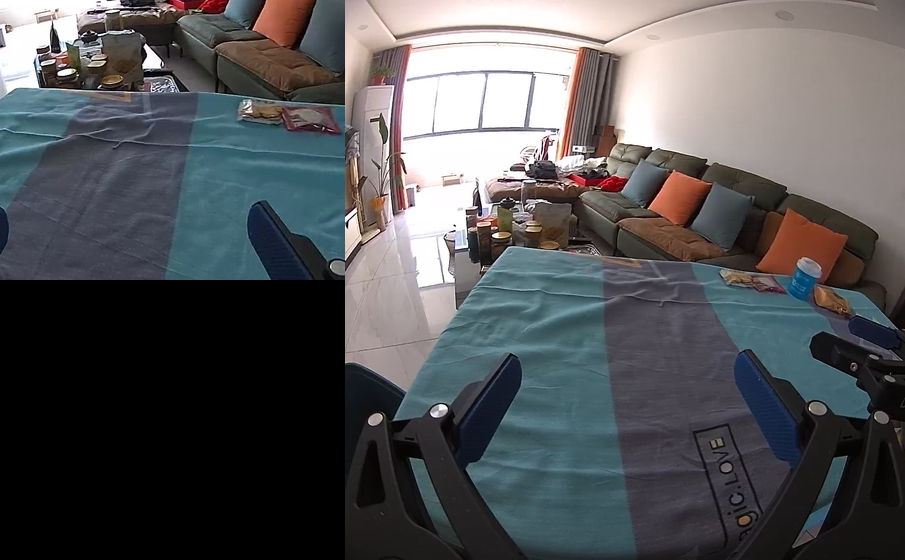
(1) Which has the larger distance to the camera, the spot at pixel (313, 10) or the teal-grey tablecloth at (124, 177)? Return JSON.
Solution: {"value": "spot at pixel (313, 10)"}
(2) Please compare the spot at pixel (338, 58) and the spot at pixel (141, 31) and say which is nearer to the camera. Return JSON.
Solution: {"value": "spot at pixel (338, 58)"}
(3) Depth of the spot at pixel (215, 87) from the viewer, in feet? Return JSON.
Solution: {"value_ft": 6.6}
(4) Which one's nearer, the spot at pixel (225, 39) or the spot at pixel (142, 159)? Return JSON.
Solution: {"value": "spot at pixel (142, 159)"}
